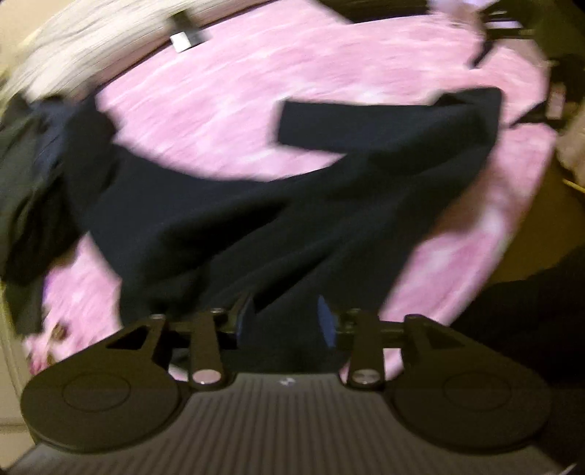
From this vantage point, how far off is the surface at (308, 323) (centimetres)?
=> Roughly 26.2 centimetres
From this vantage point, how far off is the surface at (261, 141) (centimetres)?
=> Roughly 41.1 centimetres
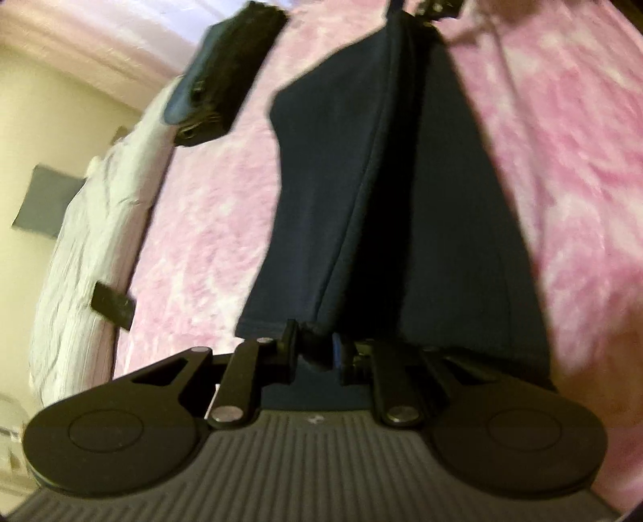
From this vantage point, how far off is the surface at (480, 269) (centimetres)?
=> Roughly 13.2 centimetres
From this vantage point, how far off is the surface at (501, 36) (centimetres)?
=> Roughly 15.7 centimetres
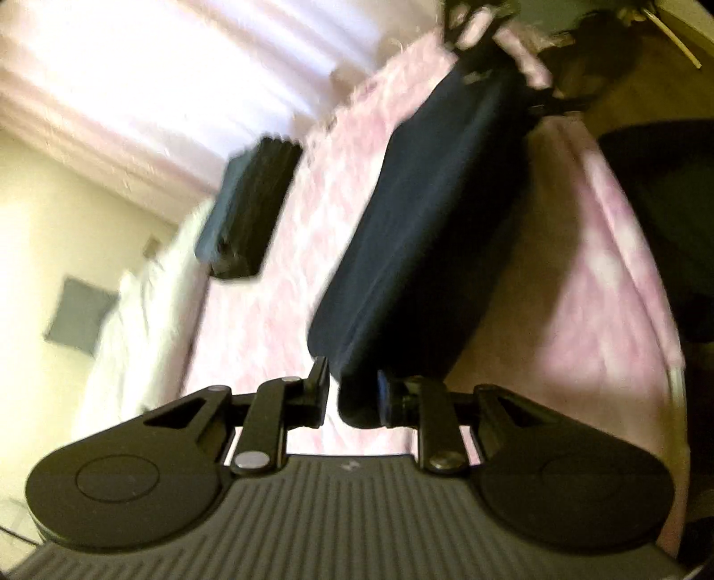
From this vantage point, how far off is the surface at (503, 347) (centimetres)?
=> Roughly 20.4 centimetres
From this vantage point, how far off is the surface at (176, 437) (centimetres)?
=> Roughly 6.4 centimetres
